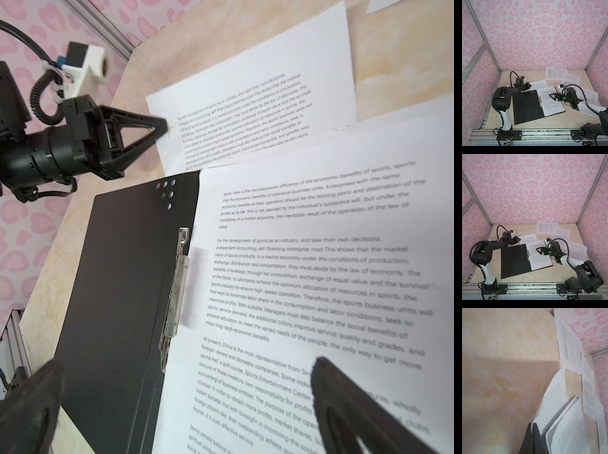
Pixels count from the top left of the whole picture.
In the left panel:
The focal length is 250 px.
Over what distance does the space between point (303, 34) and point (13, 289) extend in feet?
2.52

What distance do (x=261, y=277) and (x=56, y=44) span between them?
727 mm

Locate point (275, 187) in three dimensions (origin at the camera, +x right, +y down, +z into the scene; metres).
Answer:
(0.040, -0.032, 0.233)

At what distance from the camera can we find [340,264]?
0.602 feet

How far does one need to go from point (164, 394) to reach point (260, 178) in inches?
8.14

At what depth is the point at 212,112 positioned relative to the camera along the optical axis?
28.8cm

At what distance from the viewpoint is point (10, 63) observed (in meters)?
0.50

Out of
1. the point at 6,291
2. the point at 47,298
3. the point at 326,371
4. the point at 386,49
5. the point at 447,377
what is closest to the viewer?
the point at 326,371

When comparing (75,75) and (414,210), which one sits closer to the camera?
(414,210)

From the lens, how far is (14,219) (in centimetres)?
55.3

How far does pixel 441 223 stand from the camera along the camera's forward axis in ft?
0.53

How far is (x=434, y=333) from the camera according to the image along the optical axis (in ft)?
0.49

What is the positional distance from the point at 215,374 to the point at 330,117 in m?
0.22

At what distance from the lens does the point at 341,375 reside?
8.9cm

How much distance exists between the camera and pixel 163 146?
328 mm

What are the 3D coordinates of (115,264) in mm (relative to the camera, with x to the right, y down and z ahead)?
(-163, 52, 348)

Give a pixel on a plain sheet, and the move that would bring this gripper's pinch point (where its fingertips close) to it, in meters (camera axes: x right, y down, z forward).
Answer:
[252,89], offset (0.041, -0.182, 0.178)

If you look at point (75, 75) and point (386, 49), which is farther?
point (75, 75)
